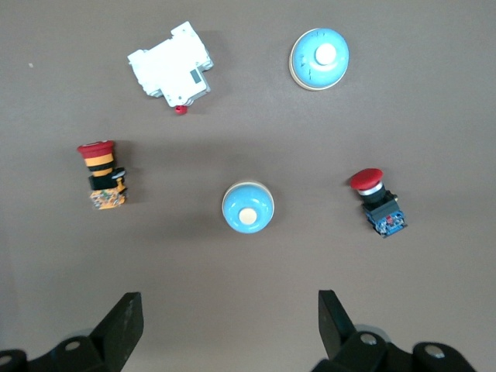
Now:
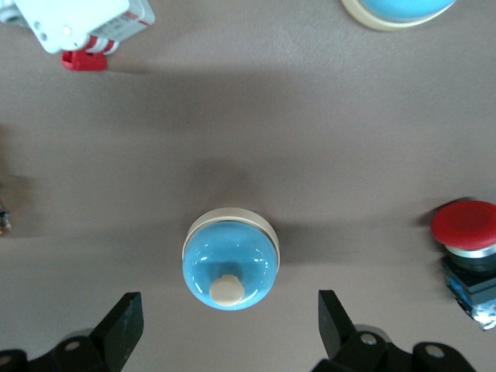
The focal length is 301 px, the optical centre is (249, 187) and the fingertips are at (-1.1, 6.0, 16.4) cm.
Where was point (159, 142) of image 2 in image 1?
[210, 147]
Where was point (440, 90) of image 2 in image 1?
[344, 115]
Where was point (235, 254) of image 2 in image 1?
[250, 201]
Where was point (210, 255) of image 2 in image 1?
[237, 201]
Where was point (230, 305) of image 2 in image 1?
[249, 224]
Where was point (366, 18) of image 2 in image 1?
[306, 87]
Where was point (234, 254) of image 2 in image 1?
[250, 200]
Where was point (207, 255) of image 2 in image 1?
[235, 202]
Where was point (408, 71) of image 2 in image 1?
[328, 107]
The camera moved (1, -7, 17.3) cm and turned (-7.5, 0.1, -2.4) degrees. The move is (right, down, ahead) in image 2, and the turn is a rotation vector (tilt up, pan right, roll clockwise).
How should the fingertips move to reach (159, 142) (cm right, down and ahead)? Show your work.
Match in image 1: (210, 147)
Lens distortion: small
With the camera's turn undone = (210, 147) rotated by (7.5, -0.1, 2.4) degrees = (211, 104)
Disparity in x = 211 − 159 = 52 px
Pixels from centre = 211 − 249 = -38 px
Depth = (focal length × move right − pixels from centre × move ahead) ÷ disparity = (301 × 1 − (-38) × 17.3) ÷ 52 = (301 − (-657.4)) ÷ 52 = 958.4 ÷ 52 = 18.4 cm
Right of the camera = (x − centre x) × depth ÷ focal length = (159 − 249) × 18.4 ÷ 301 = -5.5 cm
Down from the camera = (y − centre y) × depth ÷ focal length = (142 − 187) × 18.4 ÷ 301 = -2.8 cm
From the fingertips = (right, down, depth) − fingertips = (-5.5, -2.8, 18.4) − (-1.1, 6.0, 16.4) = (-4.4, -8.8, 2.0) cm
Between the fingers? no
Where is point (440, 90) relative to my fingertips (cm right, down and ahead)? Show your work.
Match in image 1: (344, 115)
Lens distortion: small
With the camera's turn undone = (344, 115) rotated by (7.5, -0.1, 2.4) degrees = (351, 76)
Disparity in x = 351 − 440 = -89 px
Pixels from centre = 351 − 249 = 102 px
Depth = (focal length × move right − pixels from centre × move ahead) ÷ disparity = (301 × 1 − 102 × 17.3) ÷ (-89) = (301 − 1764.6) ÷ (-89) = -1463.6 ÷ (-89) = 16.4 cm
Right of the camera = (x − centre x) × depth ÷ focal length = (440 − 249) × 16.4 ÷ 301 = 10.4 cm
Down from the camera = (y − centre y) × depth ÷ focal length = (90 − 187) × 16.4 ÷ 301 = -5.3 cm
From the fingertips = (right, down, depth) − fingertips = (10.4, -5.3, 16.4) − (-1.1, 6.0, 16.4) = (11.5, -11.3, 0.0) cm
Between the fingers? no
